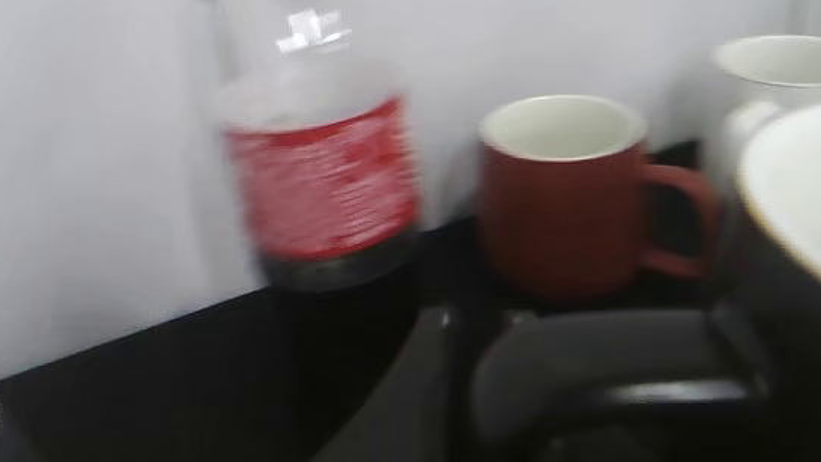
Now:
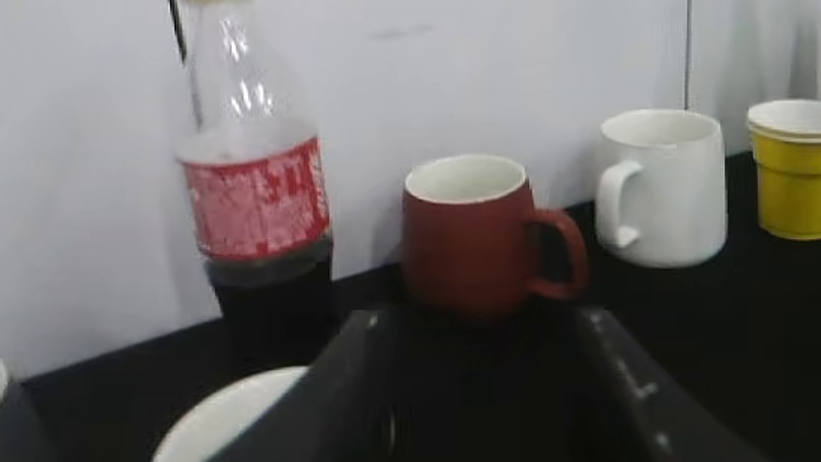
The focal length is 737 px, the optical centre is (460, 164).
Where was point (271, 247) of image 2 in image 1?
[349, 241]
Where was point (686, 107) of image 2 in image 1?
[795, 28]
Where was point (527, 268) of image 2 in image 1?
[634, 236]
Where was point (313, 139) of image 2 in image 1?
[396, 94]
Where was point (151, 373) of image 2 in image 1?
[180, 367]
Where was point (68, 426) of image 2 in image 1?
[83, 441]
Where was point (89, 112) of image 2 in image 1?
[85, 45]
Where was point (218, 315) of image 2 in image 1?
[256, 287]
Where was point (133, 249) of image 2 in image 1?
[150, 215]
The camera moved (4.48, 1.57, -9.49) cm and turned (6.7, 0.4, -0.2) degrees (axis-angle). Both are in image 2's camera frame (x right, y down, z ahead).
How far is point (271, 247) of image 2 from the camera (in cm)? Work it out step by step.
Match in image 1: (349, 241)
Lens distortion: small
Corrected for the turn = (349, 241) rotated by (-6.7, -0.4, 0.2) degrees = (341, 329)
Parallax in y = 329 - 247 = 82 px
Pixels from centre = 329 - 164 = 165 px
Depth = (focal length * move down - pixels from centre * move ahead) / parallax = (737 * 1.57 - 165 * (-9.49)) / 82 = (1157.09 - (-1565.85)) / 82 = 2722.94 / 82 = 33.2 cm
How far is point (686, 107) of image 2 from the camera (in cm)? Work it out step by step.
Match in image 1: (795, 28)
Lens distortion: small
Corrected for the turn = (795, 28) rotated by (-6.7, -0.4, 0.2) degrees = (784, 117)
Parallax in x = 784 - 686 = 98 px
Pixels from centre = 784 - 460 = 324 px
Depth = (focal length * move right - pixels from centre * move ahead) / parallax = (737 * 4.48 - 324 * (-9.49)) / 98 = (3301.76 - (-3074.76)) / 98 = 6376.52 / 98 = 65.1 cm
